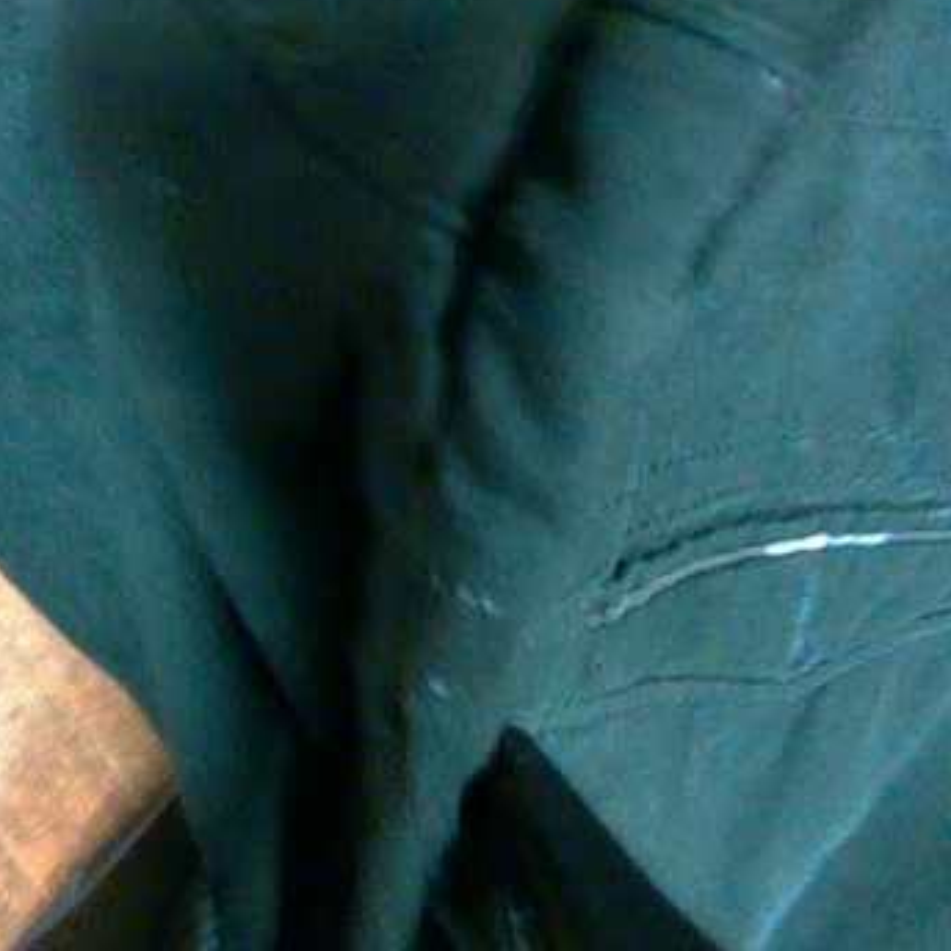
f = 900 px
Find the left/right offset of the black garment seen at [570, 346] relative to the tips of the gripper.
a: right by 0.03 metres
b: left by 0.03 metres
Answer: a
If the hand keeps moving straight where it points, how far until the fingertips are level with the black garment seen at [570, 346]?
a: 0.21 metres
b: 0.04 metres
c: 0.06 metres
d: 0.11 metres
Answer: c
